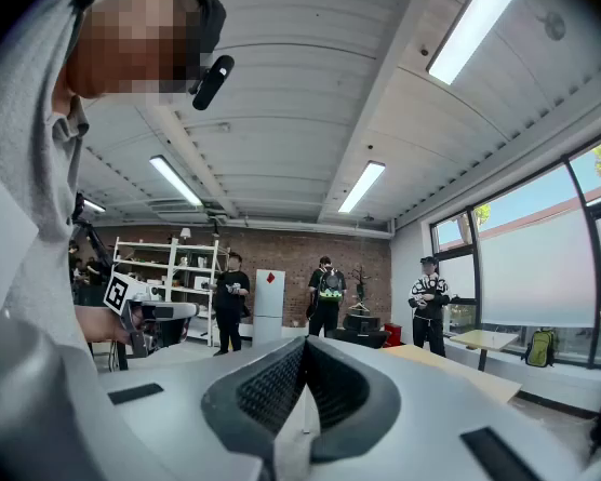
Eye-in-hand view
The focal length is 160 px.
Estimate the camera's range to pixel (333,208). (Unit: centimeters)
354.2
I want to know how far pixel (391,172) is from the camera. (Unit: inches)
87.8
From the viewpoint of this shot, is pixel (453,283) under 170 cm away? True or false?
False.
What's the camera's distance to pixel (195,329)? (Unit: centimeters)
282.4
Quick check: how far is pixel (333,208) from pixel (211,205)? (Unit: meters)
2.718
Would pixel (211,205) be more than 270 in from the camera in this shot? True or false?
False.
